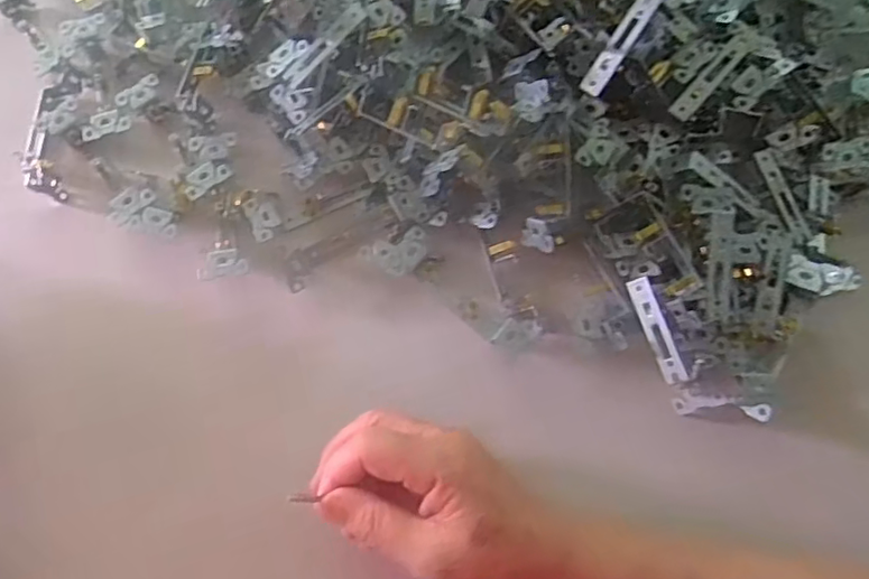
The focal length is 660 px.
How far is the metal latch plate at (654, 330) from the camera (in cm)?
41.6
